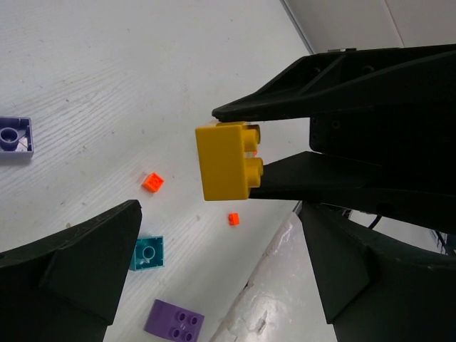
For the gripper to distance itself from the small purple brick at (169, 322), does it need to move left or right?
right
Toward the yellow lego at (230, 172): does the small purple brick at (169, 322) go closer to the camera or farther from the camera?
closer
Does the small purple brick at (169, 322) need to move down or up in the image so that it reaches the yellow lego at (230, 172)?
up
